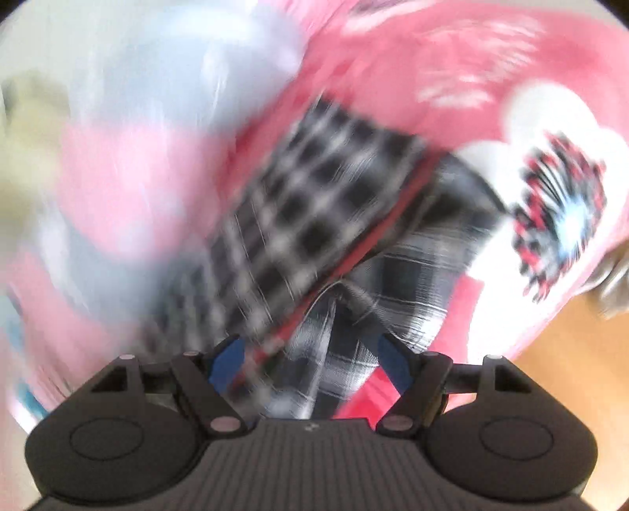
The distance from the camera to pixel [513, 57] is 7 inches.
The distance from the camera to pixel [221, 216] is 17 inches.
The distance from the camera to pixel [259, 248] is 13 inches.
